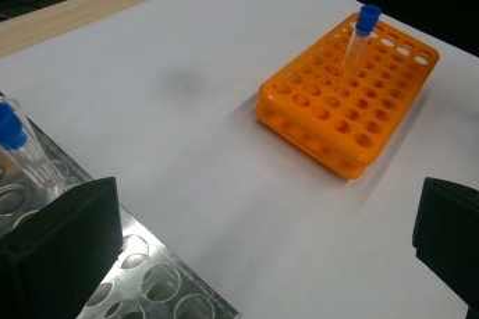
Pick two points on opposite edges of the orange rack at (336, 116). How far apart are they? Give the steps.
True span ≈ 12.3 cm
Edge pixels: (301, 54), (400, 121)
Apparent span = √((400 − 301)² + (121 − 54)²) = 120 px
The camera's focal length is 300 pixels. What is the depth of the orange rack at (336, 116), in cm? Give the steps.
Depth = focal length × true span ÷ apparent span = 300 × 12.3 ÷ 120 = 30.8 cm
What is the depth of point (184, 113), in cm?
31.9
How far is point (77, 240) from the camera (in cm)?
6.8
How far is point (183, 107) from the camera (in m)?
0.32
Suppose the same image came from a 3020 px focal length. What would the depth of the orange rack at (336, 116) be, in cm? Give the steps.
Depth = focal length × true span ÷ apparent span = 3020 × 12.3 ÷ 120 = 309.6 cm
